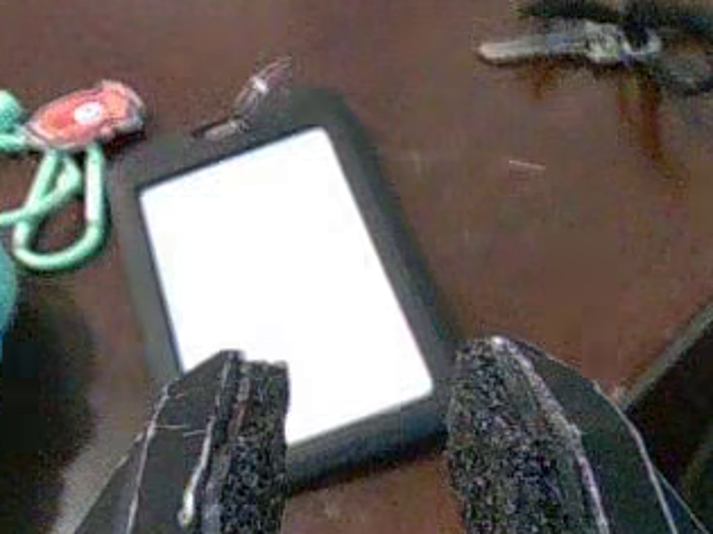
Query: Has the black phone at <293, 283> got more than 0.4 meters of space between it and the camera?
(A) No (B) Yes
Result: (A)
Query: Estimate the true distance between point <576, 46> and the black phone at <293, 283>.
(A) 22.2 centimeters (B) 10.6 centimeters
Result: (B)
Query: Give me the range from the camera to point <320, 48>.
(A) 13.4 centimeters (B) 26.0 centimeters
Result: (B)
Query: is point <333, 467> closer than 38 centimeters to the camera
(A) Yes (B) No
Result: (A)
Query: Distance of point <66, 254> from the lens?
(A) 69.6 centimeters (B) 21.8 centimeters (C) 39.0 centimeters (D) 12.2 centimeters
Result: (B)
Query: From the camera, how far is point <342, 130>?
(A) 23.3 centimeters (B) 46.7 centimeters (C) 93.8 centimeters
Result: (A)
